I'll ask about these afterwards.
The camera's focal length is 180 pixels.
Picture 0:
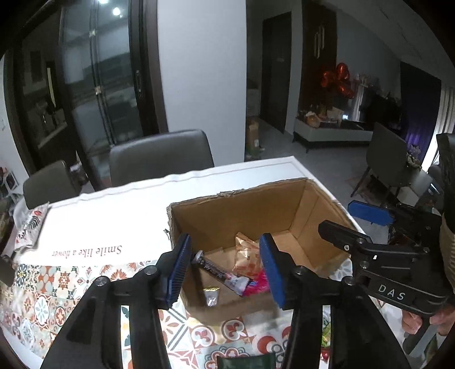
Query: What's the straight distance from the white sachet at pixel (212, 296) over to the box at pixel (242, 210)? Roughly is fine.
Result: The distance is about 158 millimeters.
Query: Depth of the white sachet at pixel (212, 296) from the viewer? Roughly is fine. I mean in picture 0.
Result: Estimated at 262 millimeters.
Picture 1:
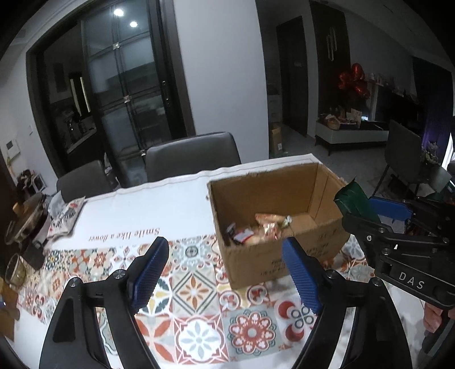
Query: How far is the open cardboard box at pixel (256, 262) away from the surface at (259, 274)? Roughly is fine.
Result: 49 millimeters or so.
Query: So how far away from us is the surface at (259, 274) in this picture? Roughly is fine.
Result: Looks like 258 millimeters.
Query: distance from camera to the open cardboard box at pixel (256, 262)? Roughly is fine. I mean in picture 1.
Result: Approximately 226 millimeters.
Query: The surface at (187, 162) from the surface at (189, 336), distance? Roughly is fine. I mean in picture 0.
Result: 508 millimeters or so.
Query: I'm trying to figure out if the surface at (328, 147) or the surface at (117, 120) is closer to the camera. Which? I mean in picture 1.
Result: The surface at (117, 120) sits closer.
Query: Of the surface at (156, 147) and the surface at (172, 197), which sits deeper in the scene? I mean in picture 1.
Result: The surface at (156, 147) is more distant.
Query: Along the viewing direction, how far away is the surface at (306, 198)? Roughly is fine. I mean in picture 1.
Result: Its depth is about 377 millimeters.
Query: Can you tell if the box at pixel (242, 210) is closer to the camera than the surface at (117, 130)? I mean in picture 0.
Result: Yes.
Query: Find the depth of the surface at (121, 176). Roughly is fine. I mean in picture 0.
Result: Roughly 534 millimeters.
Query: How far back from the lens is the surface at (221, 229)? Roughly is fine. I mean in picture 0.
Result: 291 millimeters or so.
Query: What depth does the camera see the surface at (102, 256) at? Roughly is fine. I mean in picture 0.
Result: 318 millimeters, roughly.
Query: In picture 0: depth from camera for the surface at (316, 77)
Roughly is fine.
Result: Roughly 1784 millimeters from the viewpoint.
